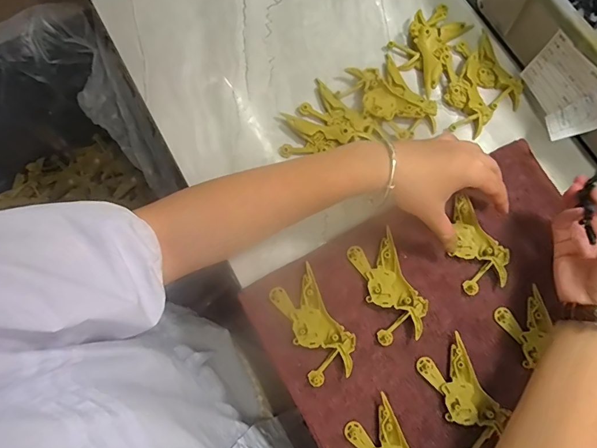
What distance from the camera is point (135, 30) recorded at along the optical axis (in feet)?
1.53

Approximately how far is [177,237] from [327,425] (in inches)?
8.44

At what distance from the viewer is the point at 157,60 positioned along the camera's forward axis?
463mm

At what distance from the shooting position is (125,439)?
0.22m

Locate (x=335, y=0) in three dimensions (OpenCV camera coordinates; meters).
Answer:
(0.045, -0.272, 0.486)

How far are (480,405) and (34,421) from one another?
1.112ft

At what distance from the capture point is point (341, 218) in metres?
0.41

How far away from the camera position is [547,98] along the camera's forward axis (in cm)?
41.7

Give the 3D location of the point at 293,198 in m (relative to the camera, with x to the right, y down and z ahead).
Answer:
(-0.004, -0.021, 0.334)

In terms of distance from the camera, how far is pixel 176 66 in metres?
0.46

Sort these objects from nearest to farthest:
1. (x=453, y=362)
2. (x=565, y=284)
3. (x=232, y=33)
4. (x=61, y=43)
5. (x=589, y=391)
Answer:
(x=589, y=391)
(x=565, y=284)
(x=453, y=362)
(x=232, y=33)
(x=61, y=43)

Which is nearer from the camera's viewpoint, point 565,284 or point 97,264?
point 97,264

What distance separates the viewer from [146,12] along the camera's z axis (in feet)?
1.55

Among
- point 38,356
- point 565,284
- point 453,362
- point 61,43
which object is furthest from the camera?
point 61,43

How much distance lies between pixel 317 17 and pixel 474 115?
8.62 inches

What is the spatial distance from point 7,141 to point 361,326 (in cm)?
70.5

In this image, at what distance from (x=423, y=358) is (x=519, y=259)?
13.6cm

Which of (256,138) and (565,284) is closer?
(565,284)

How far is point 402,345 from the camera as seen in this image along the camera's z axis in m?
0.37

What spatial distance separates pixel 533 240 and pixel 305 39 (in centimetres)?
33.3

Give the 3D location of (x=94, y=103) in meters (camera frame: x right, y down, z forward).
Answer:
(-0.305, -0.180, 0.611)

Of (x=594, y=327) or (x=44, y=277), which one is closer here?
(x=44, y=277)

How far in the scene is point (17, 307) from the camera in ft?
0.66
